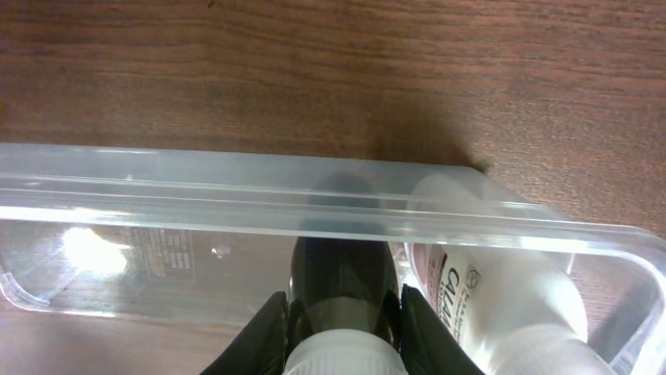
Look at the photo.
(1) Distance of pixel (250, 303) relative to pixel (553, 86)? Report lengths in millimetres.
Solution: 208 mm
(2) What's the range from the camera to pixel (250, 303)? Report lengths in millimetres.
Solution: 213 mm
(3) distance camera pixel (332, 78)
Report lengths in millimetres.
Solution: 168 mm
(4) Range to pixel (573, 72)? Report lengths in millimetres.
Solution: 162 mm
